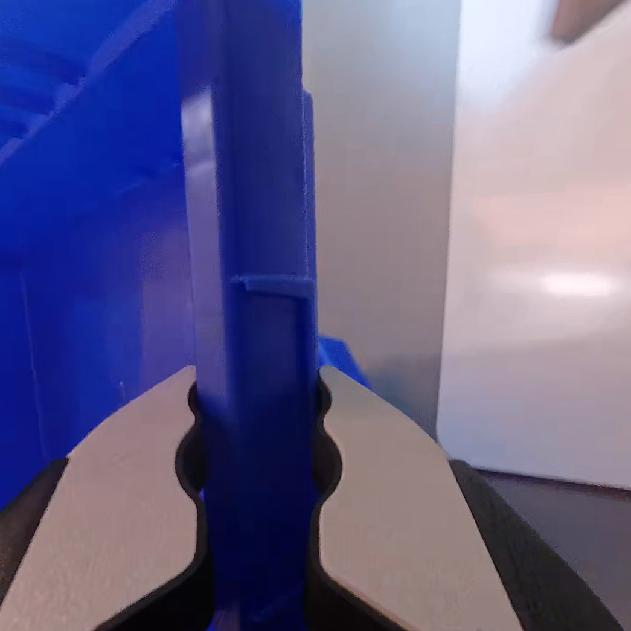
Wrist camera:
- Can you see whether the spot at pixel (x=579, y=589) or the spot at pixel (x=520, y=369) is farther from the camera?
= spot at pixel (x=520, y=369)
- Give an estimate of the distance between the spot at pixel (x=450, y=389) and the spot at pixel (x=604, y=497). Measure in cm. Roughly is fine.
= 9
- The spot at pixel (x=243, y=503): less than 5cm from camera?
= no
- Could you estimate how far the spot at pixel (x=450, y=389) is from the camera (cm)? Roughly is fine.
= 29
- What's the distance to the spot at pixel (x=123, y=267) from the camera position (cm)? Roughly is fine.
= 22
